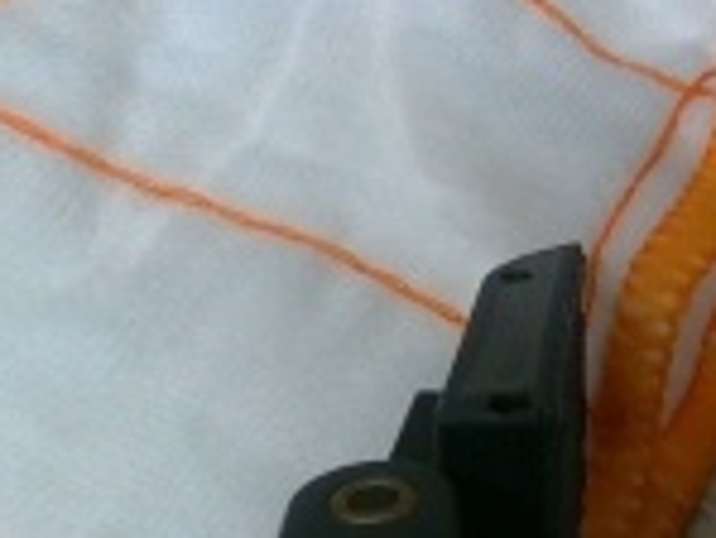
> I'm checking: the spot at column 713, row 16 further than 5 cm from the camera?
yes
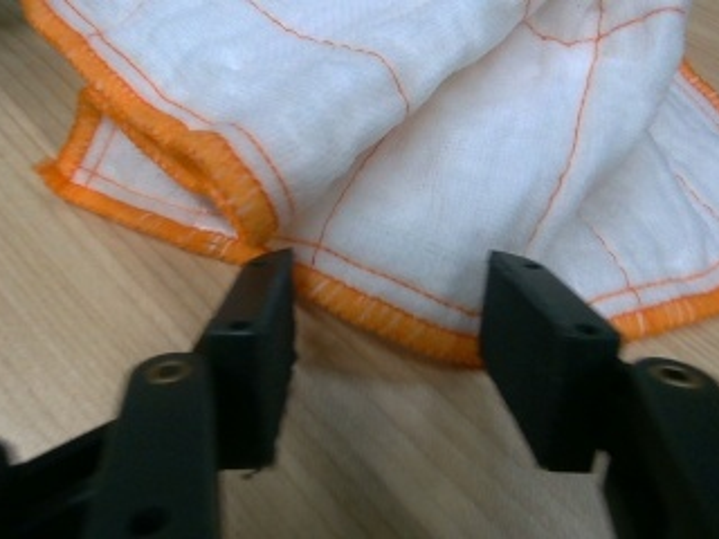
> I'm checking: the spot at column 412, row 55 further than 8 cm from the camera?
yes
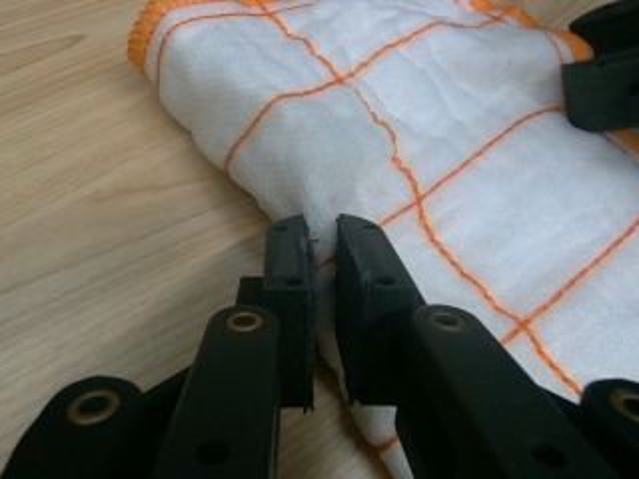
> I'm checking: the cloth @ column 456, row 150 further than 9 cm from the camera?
yes
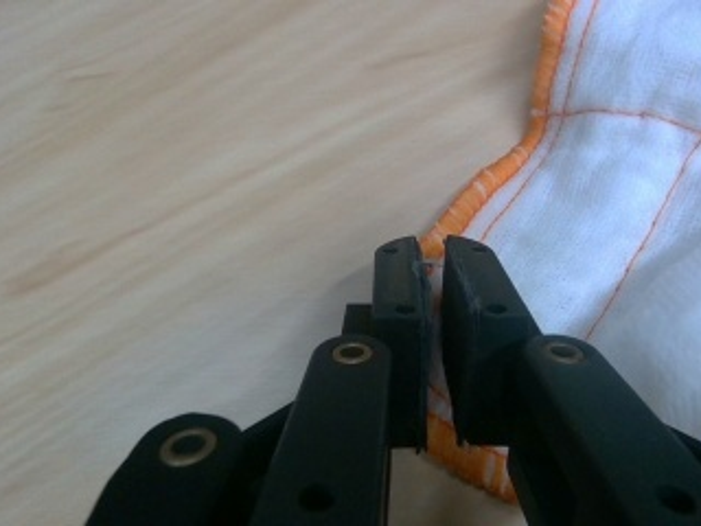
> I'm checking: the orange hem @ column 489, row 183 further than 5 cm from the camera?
yes
